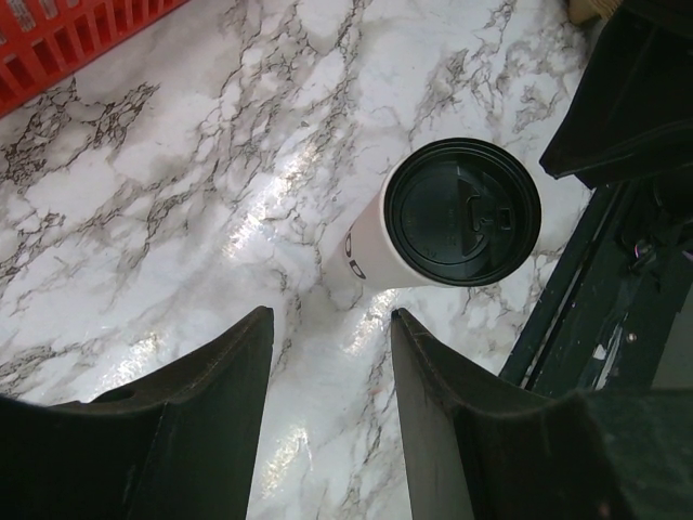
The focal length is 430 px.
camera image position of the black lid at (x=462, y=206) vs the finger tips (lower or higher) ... higher
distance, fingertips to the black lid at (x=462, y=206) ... 14 centimetres
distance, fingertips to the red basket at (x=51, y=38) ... 26 centimetres
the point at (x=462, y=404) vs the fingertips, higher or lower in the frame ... lower
